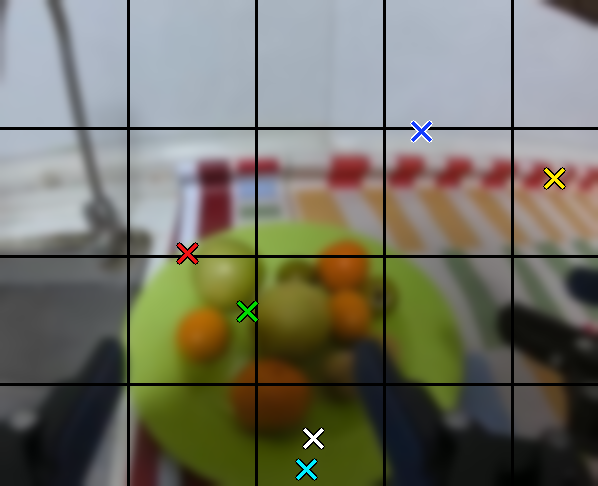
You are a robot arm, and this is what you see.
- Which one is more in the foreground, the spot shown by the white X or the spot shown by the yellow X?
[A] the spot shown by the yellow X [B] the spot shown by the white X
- [B]
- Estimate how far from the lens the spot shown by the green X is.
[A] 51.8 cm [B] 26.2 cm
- [B]
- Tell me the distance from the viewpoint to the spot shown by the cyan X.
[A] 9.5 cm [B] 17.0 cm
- [B]
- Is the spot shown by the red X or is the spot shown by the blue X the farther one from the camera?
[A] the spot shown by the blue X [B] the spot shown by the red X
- [A]
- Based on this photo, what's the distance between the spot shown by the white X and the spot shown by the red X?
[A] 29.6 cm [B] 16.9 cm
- [B]
